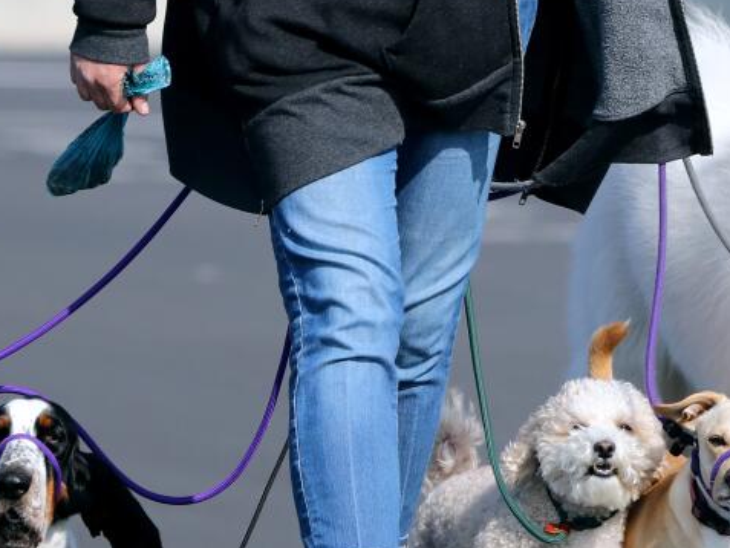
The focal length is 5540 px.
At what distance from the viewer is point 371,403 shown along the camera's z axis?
10833 mm

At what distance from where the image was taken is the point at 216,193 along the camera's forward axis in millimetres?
11495

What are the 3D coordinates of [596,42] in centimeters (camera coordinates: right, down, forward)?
(48, -48, 1157)

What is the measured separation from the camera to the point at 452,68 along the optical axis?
35.8ft

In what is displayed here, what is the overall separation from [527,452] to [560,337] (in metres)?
11.3

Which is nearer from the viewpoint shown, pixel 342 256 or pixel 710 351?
pixel 342 256

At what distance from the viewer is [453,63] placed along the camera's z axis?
1090 cm

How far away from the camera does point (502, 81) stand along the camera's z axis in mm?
11055

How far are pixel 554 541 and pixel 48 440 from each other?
107 centimetres

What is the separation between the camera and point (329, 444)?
10776mm

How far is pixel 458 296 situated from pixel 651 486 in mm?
560

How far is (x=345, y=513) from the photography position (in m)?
10.8

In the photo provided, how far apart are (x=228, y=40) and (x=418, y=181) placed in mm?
648

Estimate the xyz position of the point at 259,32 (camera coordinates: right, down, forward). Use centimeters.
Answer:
(-20, -47, 1071)

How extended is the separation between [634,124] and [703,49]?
263cm

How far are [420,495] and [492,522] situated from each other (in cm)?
58

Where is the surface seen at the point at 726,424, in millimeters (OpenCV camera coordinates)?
(726, 303, 11154)

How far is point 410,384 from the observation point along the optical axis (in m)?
11.5

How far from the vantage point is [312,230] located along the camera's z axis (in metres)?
10.8
